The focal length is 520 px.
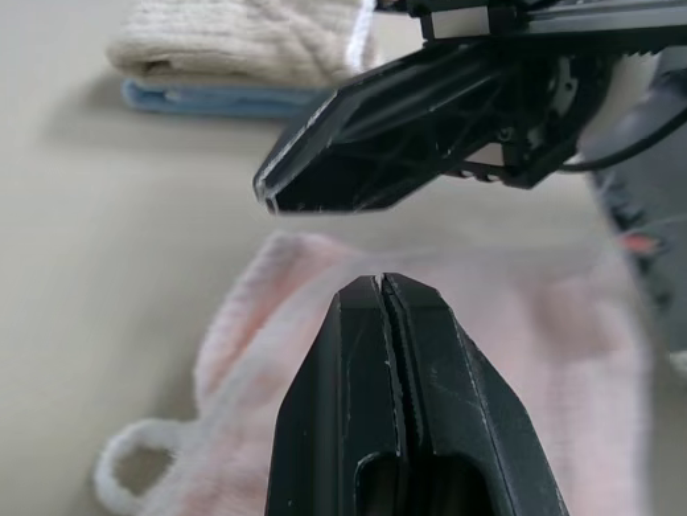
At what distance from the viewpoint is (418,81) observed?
12.9cm

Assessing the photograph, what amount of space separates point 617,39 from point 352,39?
0.791 feet

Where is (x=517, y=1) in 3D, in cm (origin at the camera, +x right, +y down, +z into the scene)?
(4.4, -6.4, 12.9)

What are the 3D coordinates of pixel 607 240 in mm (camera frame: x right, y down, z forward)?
(144, -10, 286)

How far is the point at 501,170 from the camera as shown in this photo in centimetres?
15.3

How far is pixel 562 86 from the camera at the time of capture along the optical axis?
0.475 feet

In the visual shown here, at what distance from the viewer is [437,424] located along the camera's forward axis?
0.061 metres

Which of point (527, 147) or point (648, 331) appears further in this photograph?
point (648, 331)

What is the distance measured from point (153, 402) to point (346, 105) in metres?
0.121

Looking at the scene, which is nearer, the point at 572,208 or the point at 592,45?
the point at 592,45

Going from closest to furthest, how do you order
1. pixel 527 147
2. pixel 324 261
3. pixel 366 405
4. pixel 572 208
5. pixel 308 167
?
pixel 366 405 < pixel 308 167 < pixel 527 147 < pixel 324 261 < pixel 572 208

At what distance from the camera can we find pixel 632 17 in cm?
11.9

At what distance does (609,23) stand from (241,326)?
137 mm

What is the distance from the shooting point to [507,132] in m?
0.147

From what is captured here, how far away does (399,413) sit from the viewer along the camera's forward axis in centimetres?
6.3

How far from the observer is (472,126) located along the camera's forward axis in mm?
137

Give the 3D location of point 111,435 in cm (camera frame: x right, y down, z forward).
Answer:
(-7.5, 5.8, 16.6)

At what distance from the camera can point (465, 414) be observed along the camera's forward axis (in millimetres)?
63

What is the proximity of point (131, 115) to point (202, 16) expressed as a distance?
0.084 m

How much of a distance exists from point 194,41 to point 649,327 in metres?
0.296

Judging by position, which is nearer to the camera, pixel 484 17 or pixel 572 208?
pixel 484 17

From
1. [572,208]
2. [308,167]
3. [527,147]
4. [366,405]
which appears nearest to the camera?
[366,405]
